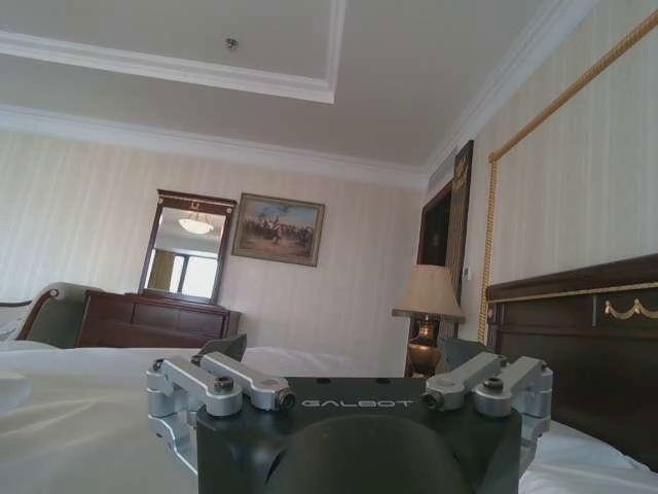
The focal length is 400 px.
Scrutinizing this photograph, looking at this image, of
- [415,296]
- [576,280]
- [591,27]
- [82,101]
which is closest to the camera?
[576,280]

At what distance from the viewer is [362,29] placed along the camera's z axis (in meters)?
2.184

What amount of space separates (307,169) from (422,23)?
6.202 ft

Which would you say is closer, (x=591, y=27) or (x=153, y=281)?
(x=591, y=27)

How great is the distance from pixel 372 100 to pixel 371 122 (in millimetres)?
312

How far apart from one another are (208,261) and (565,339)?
291.3cm

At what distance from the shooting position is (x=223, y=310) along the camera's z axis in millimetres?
3112

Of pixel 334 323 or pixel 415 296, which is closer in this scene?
pixel 415 296

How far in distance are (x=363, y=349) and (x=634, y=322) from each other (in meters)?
2.608

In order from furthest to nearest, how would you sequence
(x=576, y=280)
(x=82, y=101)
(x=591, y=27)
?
(x=82, y=101) → (x=591, y=27) → (x=576, y=280)

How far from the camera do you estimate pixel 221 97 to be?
305.3 centimetres

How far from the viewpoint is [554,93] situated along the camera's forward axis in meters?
1.745

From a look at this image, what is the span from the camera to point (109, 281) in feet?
11.630

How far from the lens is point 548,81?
181.2 centimetres

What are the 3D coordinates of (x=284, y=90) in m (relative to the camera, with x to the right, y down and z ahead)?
(-0.293, -1.155, 2.903)

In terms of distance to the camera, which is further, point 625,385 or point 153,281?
point 153,281

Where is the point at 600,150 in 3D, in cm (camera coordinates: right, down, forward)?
(95.6, -34.4, 138.4)

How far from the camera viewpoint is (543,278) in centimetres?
150.9

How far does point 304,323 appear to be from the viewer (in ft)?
11.705

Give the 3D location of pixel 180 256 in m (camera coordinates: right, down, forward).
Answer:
(-1.287, 0.060, 3.589)

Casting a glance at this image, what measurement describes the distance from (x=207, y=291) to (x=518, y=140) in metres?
2.693

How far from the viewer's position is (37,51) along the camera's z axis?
111.51 inches

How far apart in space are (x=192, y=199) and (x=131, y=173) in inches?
26.03
